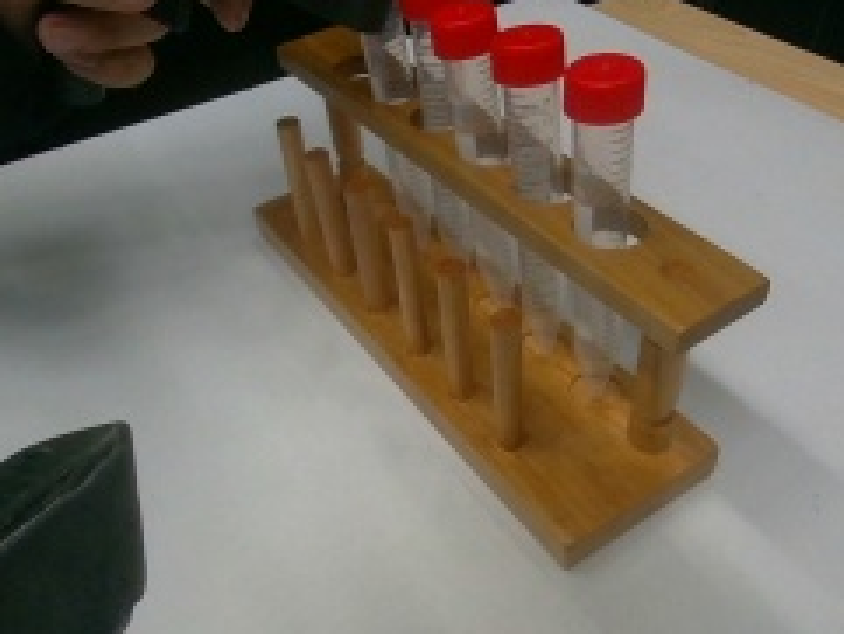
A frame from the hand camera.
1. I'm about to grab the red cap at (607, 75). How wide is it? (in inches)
0.8 in
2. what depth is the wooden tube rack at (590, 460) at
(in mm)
257 mm
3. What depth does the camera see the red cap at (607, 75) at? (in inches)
7.6 in
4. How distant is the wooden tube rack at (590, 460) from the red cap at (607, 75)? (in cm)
12.1 cm
